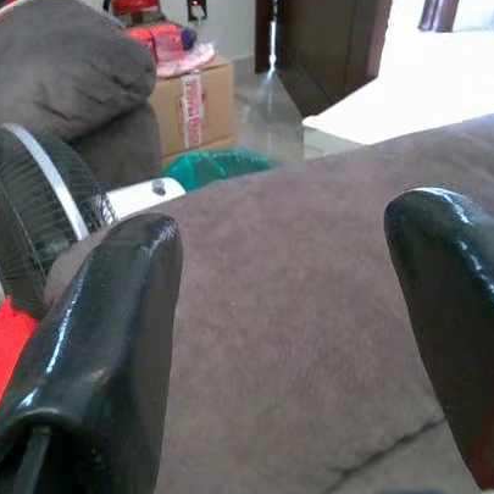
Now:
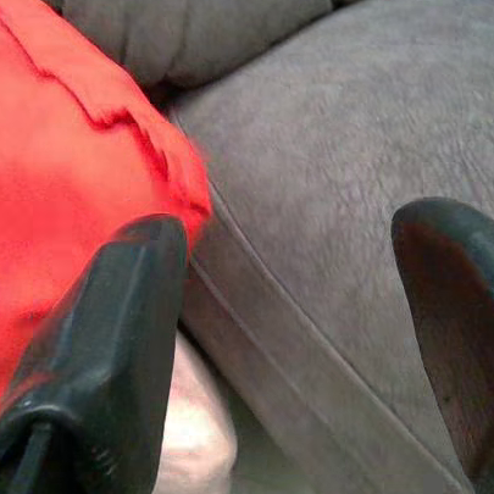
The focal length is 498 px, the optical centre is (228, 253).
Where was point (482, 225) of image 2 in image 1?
on the gripper
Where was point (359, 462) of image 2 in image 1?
out of view
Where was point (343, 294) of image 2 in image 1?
out of view
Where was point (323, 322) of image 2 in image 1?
out of view
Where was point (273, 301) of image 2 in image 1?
out of view
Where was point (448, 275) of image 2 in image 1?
on the gripper
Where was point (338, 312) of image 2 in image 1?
out of view
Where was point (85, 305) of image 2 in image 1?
on the gripper
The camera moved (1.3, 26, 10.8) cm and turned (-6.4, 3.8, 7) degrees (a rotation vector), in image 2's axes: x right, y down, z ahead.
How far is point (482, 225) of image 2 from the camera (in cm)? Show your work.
Same point in image 1: it moves with the camera, so can't triangulate
Depth by eye ≈ 7.6 cm
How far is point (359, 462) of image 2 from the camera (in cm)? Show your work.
Same point in image 1: out of view, so can't triangulate
Depth by eye ≈ 22.6 cm
